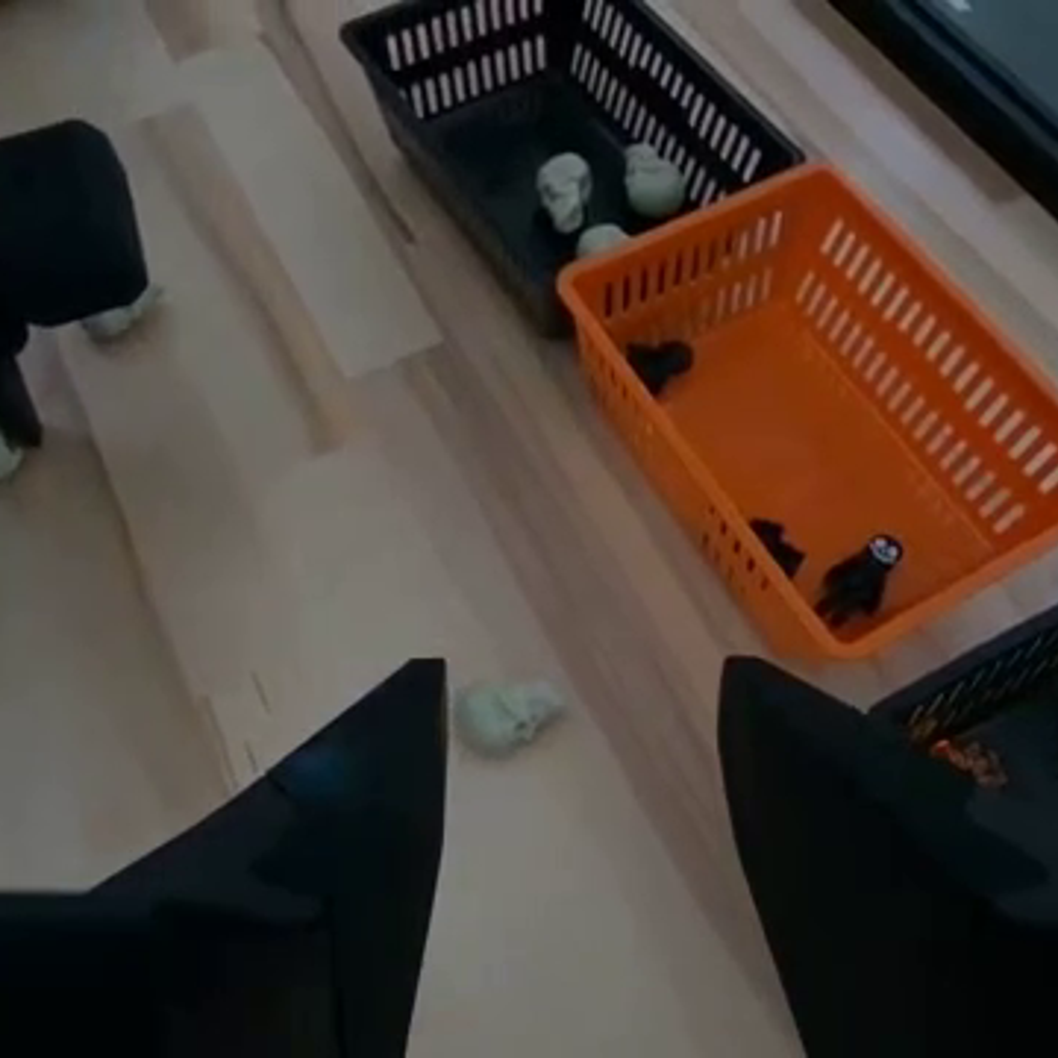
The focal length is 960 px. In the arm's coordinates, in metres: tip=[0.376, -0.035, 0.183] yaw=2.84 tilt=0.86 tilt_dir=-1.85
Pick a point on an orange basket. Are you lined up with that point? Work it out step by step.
Orange basket: at (1009, 442)
Where the gripper would land if it went straight down: (541, 919)
Error right in the image ≈ 0.155 m
Error up in the image ≈ 0.139 m
Image right, in the arm's axes = (cos(yaw), sin(yaw)) = (cos(2.84), sin(2.84)) = (-0.955, 0.297)
Image up, in the arm's axes = (-sin(yaw), cos(yaw)) = (-0.297, -0.955)
Move = error right · image right + error up · image up = 0.155 · (-0.955, 0.297) + 0.139 · (-0.297, -0.955) = (-0.189, -0.087) m
New position = tip + move = (0.376, -0.035) + (-0.189, -0.087) = (0.187, -0.122) m
Distance to move = √((-0.189)² + (-0.087)²) = 0.208 m
Lined up (within 0.02 m)? 0.208 ≥ 0.02, so no
